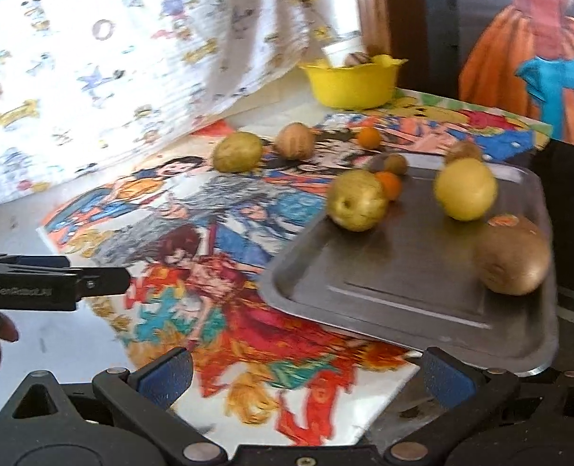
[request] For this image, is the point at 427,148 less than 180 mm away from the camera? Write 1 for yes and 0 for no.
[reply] 0
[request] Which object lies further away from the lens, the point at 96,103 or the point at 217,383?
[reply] The point at 96,103.
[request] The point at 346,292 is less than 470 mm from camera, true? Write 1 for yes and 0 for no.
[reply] 1
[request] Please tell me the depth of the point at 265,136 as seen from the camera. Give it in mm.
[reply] About 595 mm.
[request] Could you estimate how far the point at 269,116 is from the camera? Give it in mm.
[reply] About 707 mm.
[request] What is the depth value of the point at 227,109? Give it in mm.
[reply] About 636 mm.
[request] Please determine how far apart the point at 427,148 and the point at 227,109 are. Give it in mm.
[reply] About 374 mm.
